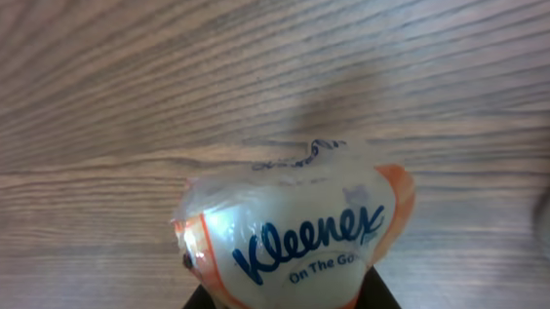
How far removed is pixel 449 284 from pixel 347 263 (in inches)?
7.09

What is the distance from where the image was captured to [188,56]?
209 mm

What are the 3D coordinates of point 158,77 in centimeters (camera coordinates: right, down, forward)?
(-7.9, -5.2, 21.7)

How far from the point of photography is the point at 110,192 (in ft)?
0.822

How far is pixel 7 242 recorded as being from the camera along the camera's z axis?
0.961 ft

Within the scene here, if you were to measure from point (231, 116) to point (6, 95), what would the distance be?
0.189 meters

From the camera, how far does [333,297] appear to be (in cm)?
6.2

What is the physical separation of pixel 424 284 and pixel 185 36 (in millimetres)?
226

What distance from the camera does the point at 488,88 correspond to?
0.561 feet

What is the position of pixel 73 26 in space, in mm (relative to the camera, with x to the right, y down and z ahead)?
(-141, -89, 224)

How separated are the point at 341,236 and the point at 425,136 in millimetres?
145

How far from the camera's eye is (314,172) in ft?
0.224

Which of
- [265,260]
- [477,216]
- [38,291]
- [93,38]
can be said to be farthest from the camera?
[38,291]

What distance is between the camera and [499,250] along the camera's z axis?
7.45 inches

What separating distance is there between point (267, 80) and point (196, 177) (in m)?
0.086

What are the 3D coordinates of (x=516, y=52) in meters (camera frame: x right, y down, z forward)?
(0.128, -0.054, 0.164)

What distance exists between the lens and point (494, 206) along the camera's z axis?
0.184 metres

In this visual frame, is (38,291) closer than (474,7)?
No

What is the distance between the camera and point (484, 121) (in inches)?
6.90

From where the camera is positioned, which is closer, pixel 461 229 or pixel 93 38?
pixel 461 229

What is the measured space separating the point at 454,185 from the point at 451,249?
0.139ft

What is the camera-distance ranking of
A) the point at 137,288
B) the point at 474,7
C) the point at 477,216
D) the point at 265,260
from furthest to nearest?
the point at 137,288
the point at 477,216
the point at 474,7
the point at 265,260

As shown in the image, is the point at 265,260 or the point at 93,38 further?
the point at 93,38
